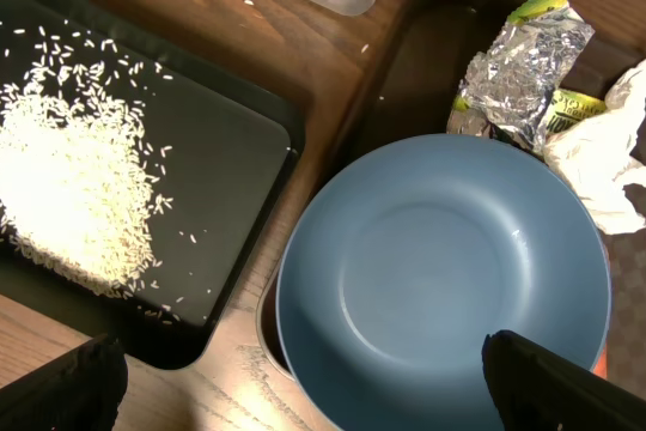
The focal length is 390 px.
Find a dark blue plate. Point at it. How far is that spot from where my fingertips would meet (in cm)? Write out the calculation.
Where the fingertips would meet: pixel (299, 354), depth ~ 9.5 cm
Dark blue plate: pixel (444, 252), depth ~ 27.7 cm
Forward = object depth - fingertip depth = 27.7 - 9.5 = 18.2 cm
Right of the fingertips ~ 10.2 cm
Down from the fingertips ~ -0.9 cm
Straight-line distance = sqrt(forward**2 + right**2 + down**2) = sqrt(18.2**2 + 10.2**2 + (-0.9)**2) = 20.9 cm
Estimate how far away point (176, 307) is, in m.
0.281
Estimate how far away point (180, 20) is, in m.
0.270
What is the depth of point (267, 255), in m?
0.282
